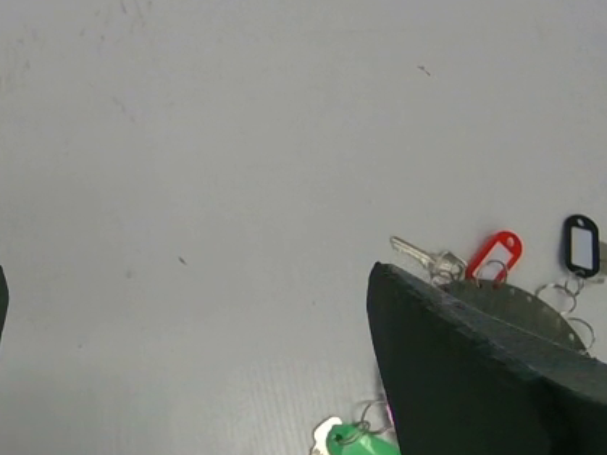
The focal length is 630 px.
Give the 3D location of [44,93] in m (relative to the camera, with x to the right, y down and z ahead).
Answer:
(-0.188, -0.097, 0.429)

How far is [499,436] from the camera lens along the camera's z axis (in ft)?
0.305

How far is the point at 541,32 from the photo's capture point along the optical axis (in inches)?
20.52

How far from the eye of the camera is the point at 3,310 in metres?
0.140

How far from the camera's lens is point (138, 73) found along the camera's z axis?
17.64 inches

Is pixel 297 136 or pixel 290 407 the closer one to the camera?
pixel 290 407

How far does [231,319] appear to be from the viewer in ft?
1.323

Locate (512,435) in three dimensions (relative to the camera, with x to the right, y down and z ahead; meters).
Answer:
(0.027, 0.027, 0.089)

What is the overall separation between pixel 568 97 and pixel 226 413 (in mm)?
342

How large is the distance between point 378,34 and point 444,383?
1.390 feet

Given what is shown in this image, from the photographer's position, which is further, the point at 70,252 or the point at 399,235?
the point at 399,235

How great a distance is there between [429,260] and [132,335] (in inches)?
7.95

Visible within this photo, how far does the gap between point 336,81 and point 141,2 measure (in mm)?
163

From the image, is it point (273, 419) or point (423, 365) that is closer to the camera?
point (423, 365)

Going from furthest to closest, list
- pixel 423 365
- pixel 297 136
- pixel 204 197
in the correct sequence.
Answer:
pixel 297 136 > pixel 204 197 > pixel 423 365

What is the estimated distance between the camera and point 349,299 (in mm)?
422

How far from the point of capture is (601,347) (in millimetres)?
443

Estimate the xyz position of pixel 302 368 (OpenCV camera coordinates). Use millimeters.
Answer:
(-3, 88, 402)

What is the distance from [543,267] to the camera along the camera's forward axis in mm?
455

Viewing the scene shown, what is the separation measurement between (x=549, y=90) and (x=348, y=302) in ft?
0.756

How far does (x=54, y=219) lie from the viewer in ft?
1.319

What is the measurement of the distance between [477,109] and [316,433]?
26.1 cm

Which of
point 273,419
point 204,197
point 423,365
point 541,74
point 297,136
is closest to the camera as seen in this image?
point 423,365
